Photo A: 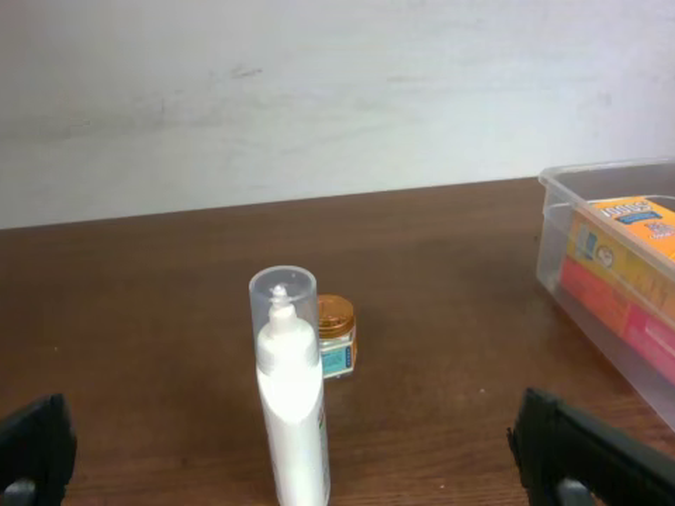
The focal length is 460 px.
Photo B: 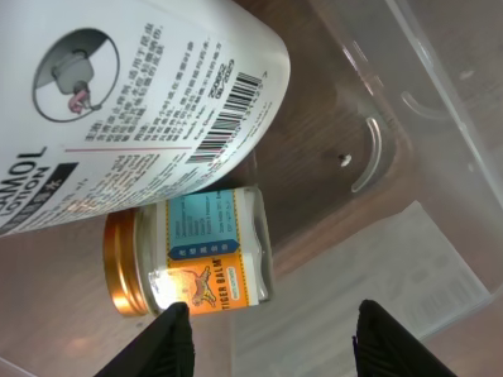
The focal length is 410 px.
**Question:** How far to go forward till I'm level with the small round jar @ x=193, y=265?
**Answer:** Roughly 0.030 m.

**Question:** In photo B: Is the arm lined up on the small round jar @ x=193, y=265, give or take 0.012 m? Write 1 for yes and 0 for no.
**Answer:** 0

